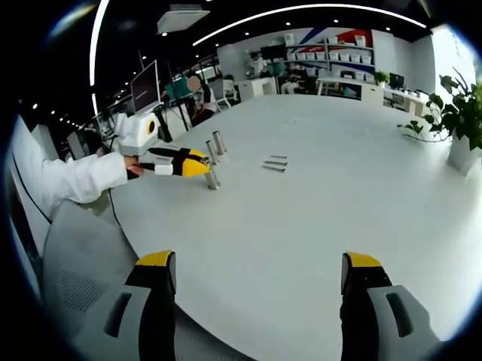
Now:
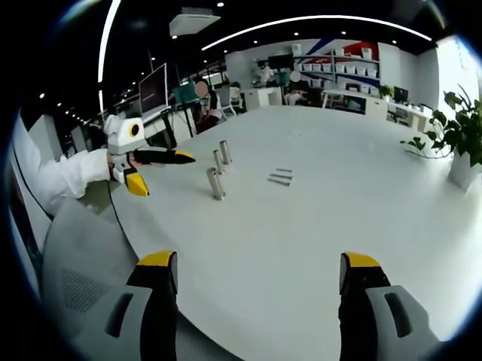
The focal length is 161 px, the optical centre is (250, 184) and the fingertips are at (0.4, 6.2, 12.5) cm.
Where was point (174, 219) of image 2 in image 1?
[170, 213]
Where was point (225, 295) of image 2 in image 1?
[224, 290]
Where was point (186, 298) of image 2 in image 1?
[185, 295]
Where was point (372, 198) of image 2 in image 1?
[370, 183]
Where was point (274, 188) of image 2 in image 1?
[270, 175]
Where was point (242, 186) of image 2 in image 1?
[237, 176]
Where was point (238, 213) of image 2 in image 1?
[233, 203]
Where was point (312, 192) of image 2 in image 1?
[308, 178]
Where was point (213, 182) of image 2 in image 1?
[207, 173]
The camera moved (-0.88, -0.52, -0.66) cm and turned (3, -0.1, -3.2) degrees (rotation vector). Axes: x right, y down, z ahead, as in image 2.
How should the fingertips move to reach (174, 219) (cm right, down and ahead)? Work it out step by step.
Match in image 1: (170, 213)
Lens distortion: small
With the camera's turn undone = (170, 213) rotated by (-3, 0.1, 3.2) degrees = (168, 217)
Disparity in x = 168 − 174 = -6 px, too small to triangulate
Depth ≈ 28.9 cm
Right of the camera ≈ -15.3 cm
Down from the camera ≈ 7.0 cm
Offset = (right, down, depth) − fingertips = (-15.3, 7.0, 28.9) − (0.4, 6.2, 12.5) = (-15.7, 0.8, 16.4) cm
Is that point where the fingertips would close? no
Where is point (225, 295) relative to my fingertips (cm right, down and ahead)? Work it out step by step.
Match in image 1: (224, 290)
Lens distortion: too large to triangulate
Depth ≈ 16.4 cm
Right of the camera ≈ -3.2 cm
Down from the camera ≈ 14.1 cm
Offset = (right, down, depth) − fingertips = (-3.2, 14.1, 16.4) − (0.4, 6.2, 12.5) = (-3.6, 7.9, 3.9) cm
Is that point where the fingertips would close? no
